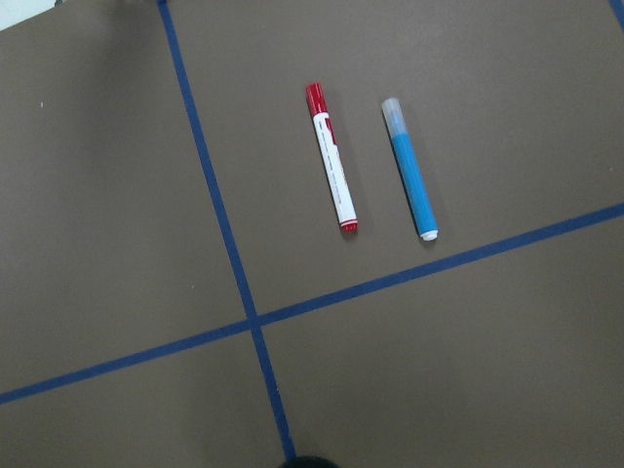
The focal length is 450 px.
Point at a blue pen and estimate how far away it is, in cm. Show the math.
Location: (402, 143)
Opposite edges: (388, 98), (431, 240)
Size in the image = sqrt((431 - 388)**2 + (240 - 98)**2) = 148 px
Actual size ~ 13.4 cm
Depth = focal length * actual size / size in the image = 450 * 13.4 / 148 = 40.7 cm
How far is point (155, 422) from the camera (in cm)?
41.5
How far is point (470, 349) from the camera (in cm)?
37.6
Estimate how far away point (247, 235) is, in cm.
42.4
